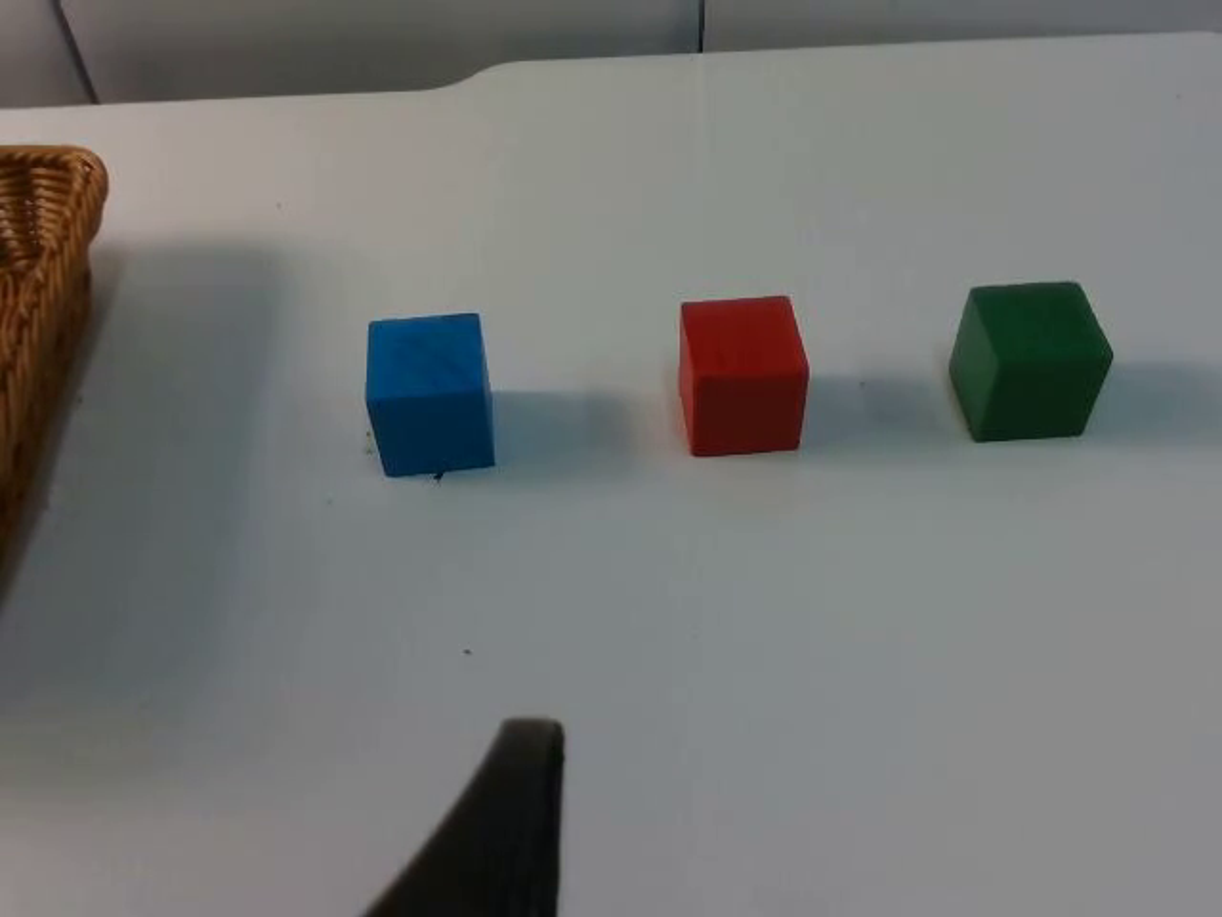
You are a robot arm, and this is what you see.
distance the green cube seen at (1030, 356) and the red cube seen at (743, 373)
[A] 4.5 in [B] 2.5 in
A
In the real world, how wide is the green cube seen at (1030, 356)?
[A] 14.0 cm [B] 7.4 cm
B
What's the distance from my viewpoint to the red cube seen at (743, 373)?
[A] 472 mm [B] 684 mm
A
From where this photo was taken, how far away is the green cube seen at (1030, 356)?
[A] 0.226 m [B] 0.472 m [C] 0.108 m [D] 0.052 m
B
